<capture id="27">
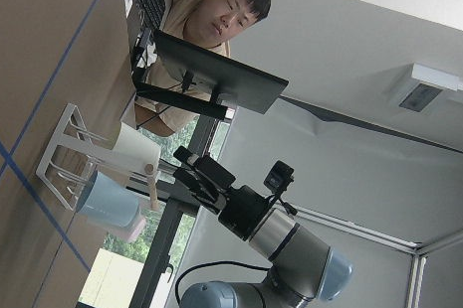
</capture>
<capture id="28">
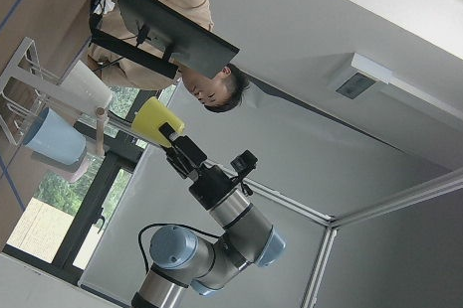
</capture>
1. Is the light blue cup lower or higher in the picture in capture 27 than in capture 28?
lower
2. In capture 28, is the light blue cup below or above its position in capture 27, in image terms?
above
